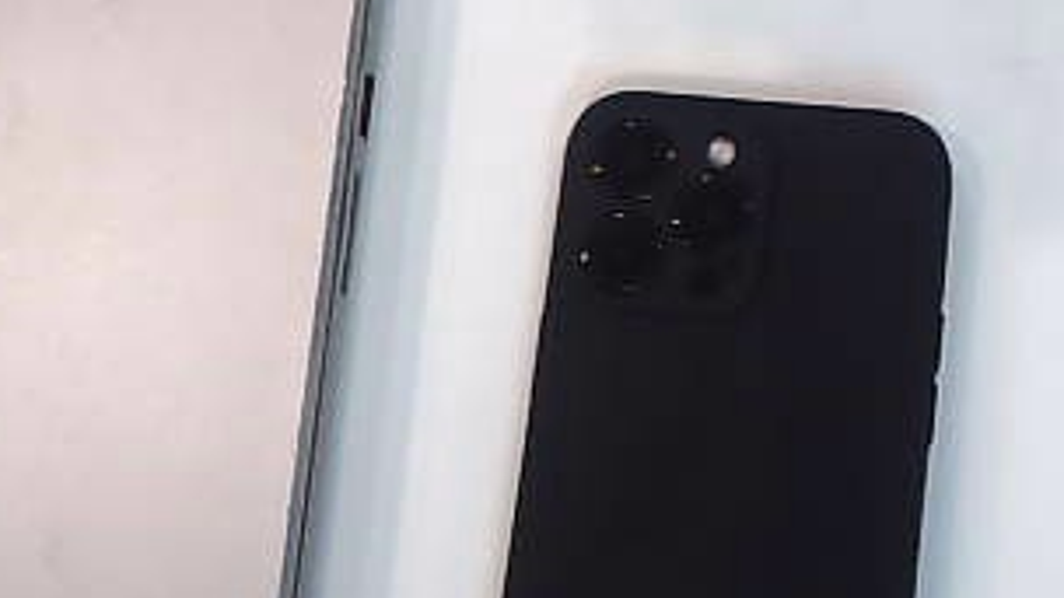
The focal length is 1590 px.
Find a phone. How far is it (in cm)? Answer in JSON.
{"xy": [715, 540], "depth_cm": 30.4}
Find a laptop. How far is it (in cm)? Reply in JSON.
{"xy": [1, 78], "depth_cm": 33.8}
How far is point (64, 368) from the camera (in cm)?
32.4
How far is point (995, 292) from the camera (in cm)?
31.8
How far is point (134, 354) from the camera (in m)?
0.322
